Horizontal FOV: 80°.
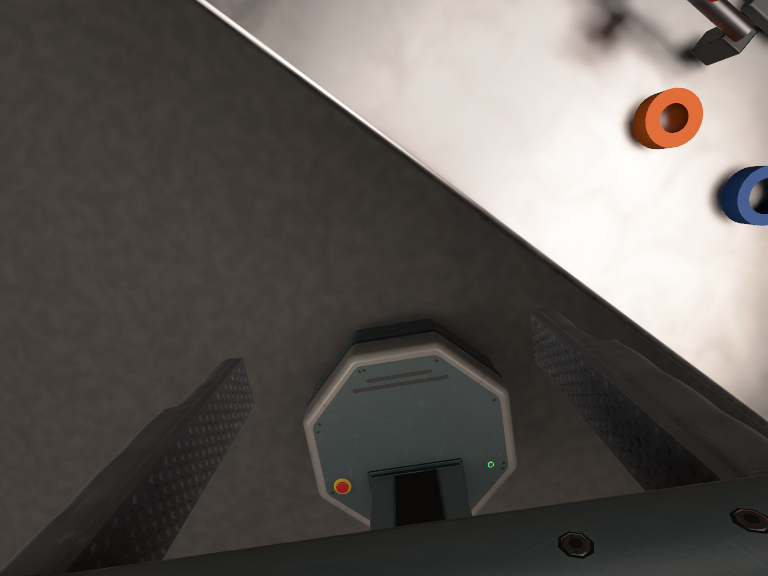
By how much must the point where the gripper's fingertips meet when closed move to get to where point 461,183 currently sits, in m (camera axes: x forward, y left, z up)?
(0.246, -0.074, 0.136)

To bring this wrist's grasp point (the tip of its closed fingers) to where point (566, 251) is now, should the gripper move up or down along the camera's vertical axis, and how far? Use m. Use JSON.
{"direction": "up", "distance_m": 0.069}

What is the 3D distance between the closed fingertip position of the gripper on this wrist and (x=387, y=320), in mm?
1198

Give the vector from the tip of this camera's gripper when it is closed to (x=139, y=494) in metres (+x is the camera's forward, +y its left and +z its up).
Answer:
(-0.089, 0.065, -0.021)

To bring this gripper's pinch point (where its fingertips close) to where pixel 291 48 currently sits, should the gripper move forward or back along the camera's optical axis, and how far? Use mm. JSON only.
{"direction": "forward", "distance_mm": 219}

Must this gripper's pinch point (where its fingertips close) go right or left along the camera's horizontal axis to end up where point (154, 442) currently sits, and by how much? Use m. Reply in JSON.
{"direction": "left", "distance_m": 0.071}

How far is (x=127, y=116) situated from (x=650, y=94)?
1.32 meters

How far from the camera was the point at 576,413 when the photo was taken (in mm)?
1467

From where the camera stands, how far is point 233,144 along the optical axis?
1289mm

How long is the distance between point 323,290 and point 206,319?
1.231ft

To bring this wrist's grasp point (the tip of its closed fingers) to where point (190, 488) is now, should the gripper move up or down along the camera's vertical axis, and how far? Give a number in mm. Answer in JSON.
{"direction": "down", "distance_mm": 31}

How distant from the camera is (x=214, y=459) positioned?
0.528ft

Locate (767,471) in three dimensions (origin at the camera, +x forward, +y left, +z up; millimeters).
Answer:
(83, -70, -33)

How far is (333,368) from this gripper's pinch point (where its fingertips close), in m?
1.08

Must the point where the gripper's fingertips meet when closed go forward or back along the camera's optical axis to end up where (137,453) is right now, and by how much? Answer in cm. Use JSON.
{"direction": "back", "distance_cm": 7.3}

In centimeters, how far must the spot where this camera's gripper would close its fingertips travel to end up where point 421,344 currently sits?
96.9

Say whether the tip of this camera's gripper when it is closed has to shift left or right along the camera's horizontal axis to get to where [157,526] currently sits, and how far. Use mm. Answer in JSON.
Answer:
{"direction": "left", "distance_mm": 63}

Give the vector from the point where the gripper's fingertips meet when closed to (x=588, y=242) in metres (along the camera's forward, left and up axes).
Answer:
(0.258, -0.206, 0.078)

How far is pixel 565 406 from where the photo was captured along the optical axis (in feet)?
4.80

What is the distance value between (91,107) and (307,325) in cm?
85.8
